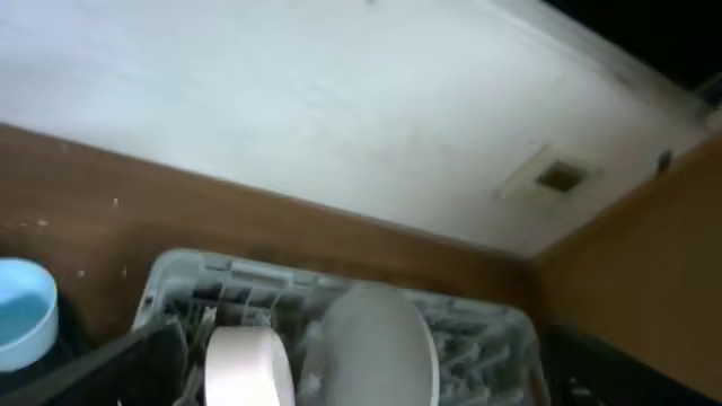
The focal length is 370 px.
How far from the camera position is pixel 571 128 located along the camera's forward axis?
53.4 cm

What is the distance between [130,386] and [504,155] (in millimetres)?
575

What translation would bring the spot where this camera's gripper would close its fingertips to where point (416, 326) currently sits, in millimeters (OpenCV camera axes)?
(52, 75, 229)

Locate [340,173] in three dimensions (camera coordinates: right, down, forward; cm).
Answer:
(-2.8, -4.6, 57.6)

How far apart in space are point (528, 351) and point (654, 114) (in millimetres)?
389

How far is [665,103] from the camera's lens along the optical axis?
516 millimetres

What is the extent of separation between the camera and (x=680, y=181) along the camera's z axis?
59.5 centimetres

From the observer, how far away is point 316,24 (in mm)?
404

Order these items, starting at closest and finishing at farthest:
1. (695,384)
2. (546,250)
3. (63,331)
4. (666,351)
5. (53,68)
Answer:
(63,331) < (53,68) < (695,384) < (666,351) < (546,250)

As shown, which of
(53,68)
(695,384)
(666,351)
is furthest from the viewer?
(666,351)

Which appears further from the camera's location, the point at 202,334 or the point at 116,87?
the point at 116,87

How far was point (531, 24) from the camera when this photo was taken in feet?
1.361

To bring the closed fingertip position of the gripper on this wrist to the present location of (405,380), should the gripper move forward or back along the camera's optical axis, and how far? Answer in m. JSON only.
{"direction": "forward", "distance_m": 0.225}

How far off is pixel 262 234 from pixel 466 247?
40.6 cm

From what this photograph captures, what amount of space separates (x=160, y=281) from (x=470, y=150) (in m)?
0.444

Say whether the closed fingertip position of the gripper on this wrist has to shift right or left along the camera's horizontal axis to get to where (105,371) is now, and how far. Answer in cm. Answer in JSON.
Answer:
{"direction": "left", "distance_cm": 4.6}

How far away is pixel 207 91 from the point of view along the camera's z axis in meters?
0.458

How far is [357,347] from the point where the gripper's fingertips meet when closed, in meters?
0.322

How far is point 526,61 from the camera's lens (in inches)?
17.73

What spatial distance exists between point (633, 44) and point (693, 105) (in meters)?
0.168

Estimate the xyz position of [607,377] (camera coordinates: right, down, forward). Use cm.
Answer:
(4.8, 3.3, 6.9)

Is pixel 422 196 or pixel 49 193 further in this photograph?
pixel 422 196

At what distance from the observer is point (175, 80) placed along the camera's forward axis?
444 mm

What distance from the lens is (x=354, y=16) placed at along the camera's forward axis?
40.0 centimetres

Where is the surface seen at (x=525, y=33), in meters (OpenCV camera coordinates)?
(0.194, -0.197, 0.423)

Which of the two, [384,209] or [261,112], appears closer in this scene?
[261,112]

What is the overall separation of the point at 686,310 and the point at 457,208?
0.368m
